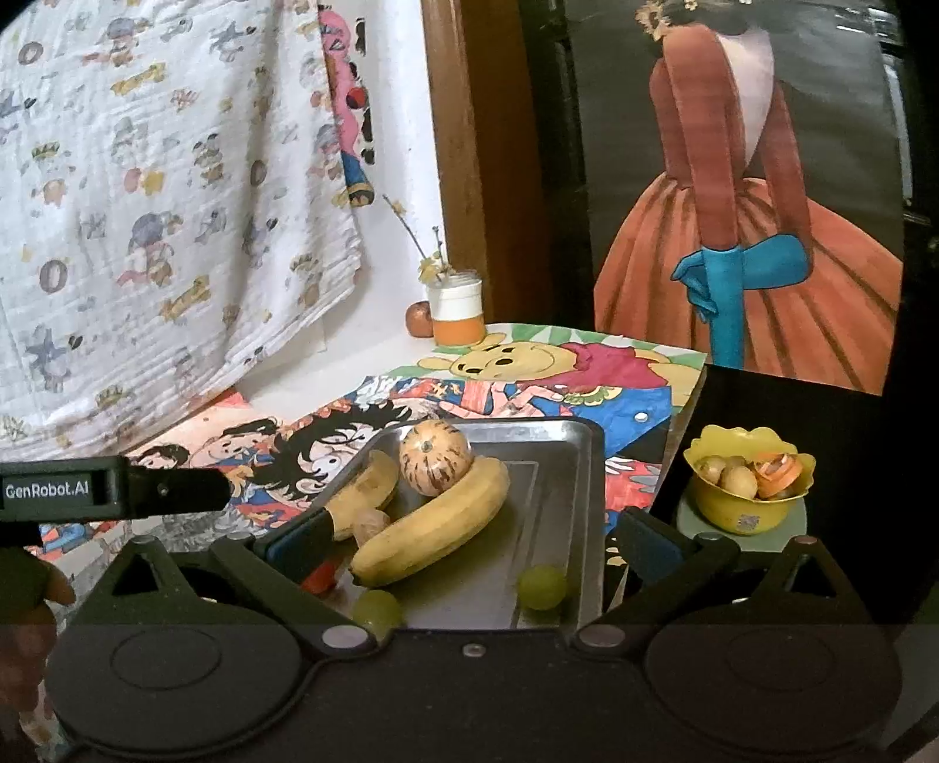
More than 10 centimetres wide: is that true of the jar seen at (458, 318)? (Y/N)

N

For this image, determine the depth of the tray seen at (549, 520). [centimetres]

About 27.3 centimetres from the camera.

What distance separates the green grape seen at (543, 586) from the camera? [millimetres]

201 millimetres from the camera.

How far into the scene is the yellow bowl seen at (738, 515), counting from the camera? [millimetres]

Depth: 520 millimetres.

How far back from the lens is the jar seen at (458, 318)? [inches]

Roughly 24.6 inches.

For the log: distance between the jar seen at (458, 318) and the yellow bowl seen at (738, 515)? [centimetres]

I get 49.2 centimetres.

